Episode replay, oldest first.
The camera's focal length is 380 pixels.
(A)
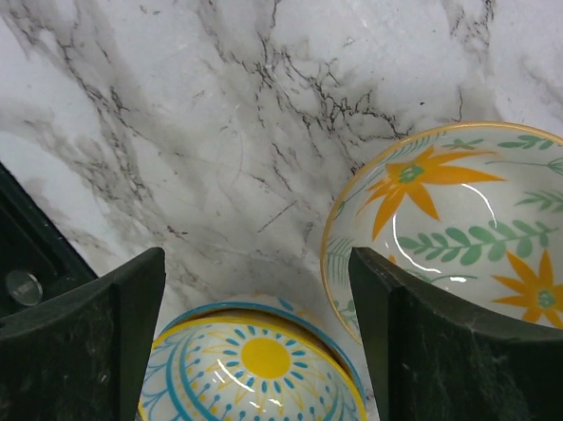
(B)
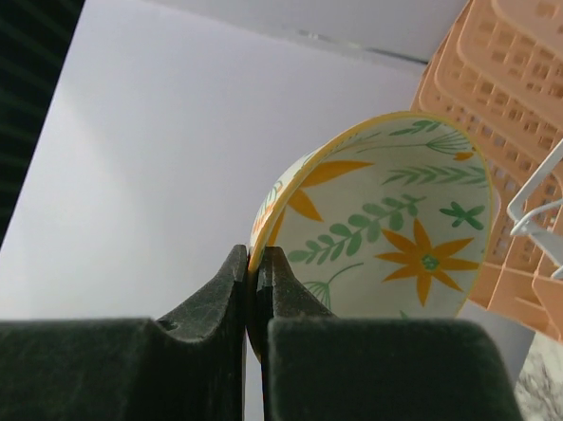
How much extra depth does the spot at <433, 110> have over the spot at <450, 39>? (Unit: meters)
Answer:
0.083 m
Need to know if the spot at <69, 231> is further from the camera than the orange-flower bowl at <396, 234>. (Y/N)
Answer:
Y
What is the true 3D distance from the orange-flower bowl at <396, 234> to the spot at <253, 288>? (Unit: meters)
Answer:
0.101 m
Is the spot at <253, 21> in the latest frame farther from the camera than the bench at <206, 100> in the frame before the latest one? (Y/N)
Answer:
Y
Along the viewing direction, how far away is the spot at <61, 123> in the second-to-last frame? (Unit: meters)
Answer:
0.233 m
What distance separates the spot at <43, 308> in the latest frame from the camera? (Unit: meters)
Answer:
0.704 m
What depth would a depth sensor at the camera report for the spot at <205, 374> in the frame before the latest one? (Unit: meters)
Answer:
0.238 m
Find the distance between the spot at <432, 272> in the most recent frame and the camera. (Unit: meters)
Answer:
0.185 m
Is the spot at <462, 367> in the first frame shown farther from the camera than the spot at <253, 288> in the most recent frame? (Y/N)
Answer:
N
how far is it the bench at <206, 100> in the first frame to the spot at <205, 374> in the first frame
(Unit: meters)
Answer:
0.169 m
